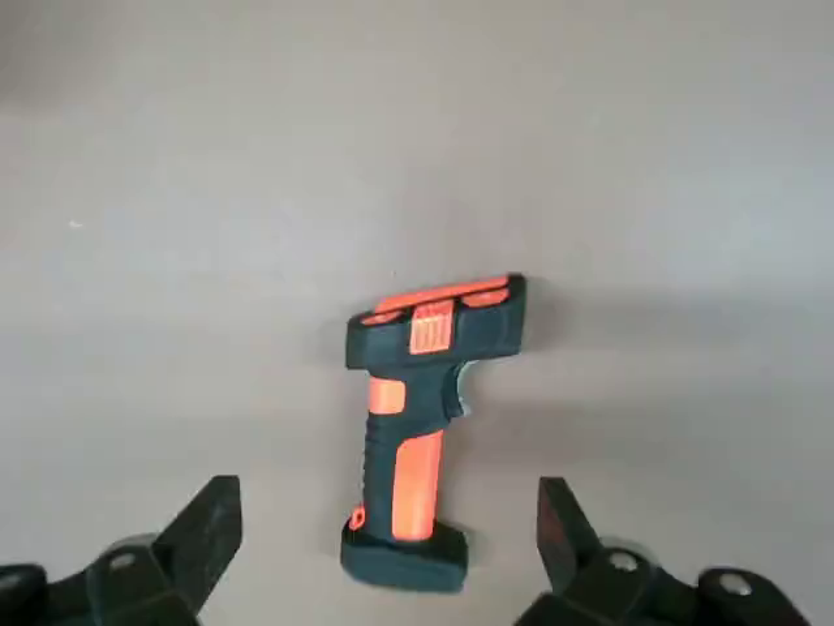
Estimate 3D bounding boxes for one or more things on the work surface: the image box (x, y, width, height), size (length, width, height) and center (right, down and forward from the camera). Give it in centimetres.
black orange toy drill: [341, 274, 185, 318]; [19.1, 8.9, 7.1]; [-0.1, 6.7, 29.9] cm

